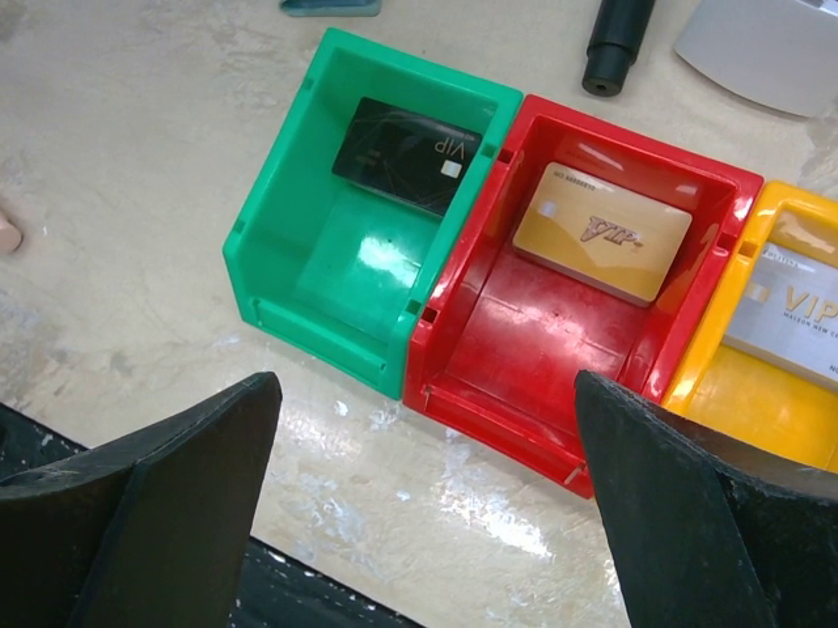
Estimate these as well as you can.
Suppose the right side of the image were blacked out. Would the pale greyish card at (783, 323) be hidden? yes
Which object has less sideways clearance from the picture's right border, the dark card at (400, 153) or the pale greyish card at (783, 323)? the pale greyish card
